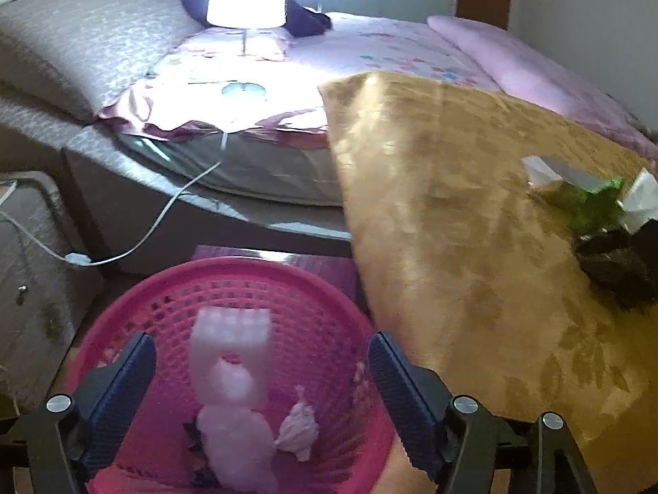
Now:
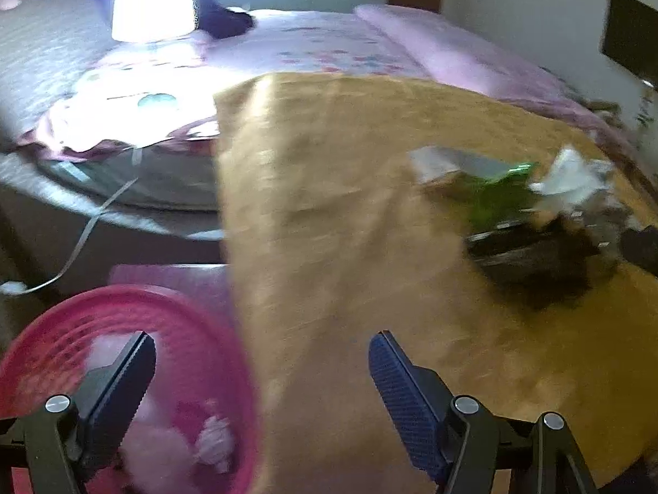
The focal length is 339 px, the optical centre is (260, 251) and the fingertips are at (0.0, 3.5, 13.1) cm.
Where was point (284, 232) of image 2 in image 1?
[426, 216]
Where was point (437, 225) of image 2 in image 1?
[545, 227]
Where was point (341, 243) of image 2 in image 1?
[475, 232]
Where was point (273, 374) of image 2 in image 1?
[434, 344]
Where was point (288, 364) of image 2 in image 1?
[447, 335]
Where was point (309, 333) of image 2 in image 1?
[462, 307]
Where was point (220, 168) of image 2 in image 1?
[336, 156]
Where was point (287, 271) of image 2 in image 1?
[435, 251]
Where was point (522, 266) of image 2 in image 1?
[622, 265]
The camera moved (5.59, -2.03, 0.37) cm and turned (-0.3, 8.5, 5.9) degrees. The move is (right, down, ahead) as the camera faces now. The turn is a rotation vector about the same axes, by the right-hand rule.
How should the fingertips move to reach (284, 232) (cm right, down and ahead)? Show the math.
Same point in image 1: (426, 216)
Lens distortion: too large to triangulate
Depth: about 19.8 cm
Right of the camera = (x - centre x) * depth / focal length = (284 - 260) * 19.8 / 339 = 1.4 cm
Down from the camera = (y - centre y) * depth / focal length = (232 - 251) * 19.8 / 339 = -1.1 cm
From the fingertips = (right, down, depth) - fingertips = (1.4, -1.1, 19.8) - (0.0, 3.5, 13.1) = (1.4, -4.6, 6.7) cm
If I closed now, would that point be between the fingertips? no
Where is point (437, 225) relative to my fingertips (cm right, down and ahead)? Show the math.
Same point in image 1: (545, 227)
Lens distortion: too large to triangulate
Depth: about 20.2 cm
Right of the camera: about 11.7 cm
Down from the camera: about -1.7 cm
From the fingertips = (right, down, depth) - fingertips = (11.7, -1.7, 20.2) - (0.0, 3.5, 13.1) = (11.7, -5.2, 7.1) cm
If I closed now, would that point be between the fingertips? no
